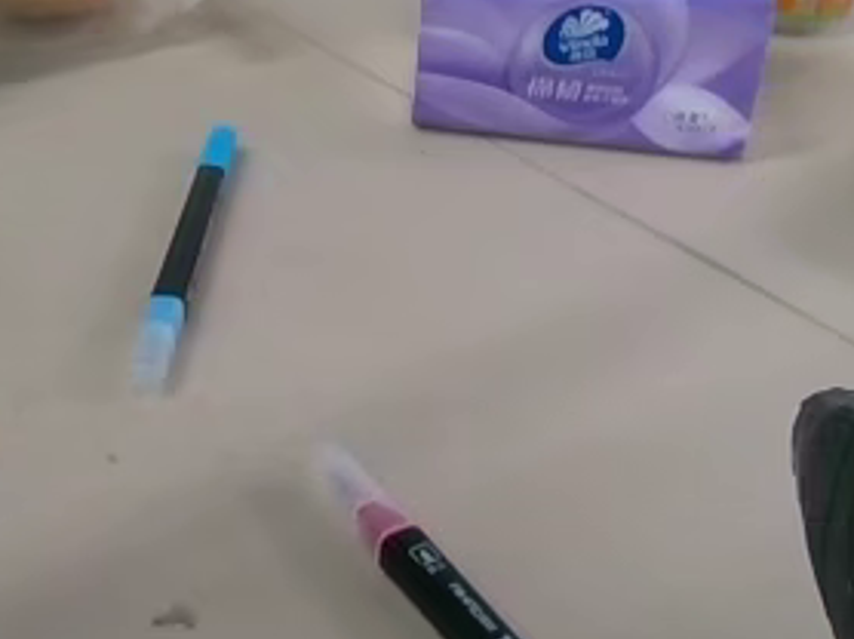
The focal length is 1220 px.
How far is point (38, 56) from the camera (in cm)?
48.9
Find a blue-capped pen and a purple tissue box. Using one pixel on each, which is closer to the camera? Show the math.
Blue-capped pen: pixel (161, 336), depth ≈ 31.5 cm
Purple tissue box: pixel (612, 38), depth ≈ 40.1 cm
Compare the depths: 31.5 < 40.1
Answer: blue-capped pen
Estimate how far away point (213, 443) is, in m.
0.291
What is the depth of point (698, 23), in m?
0.395
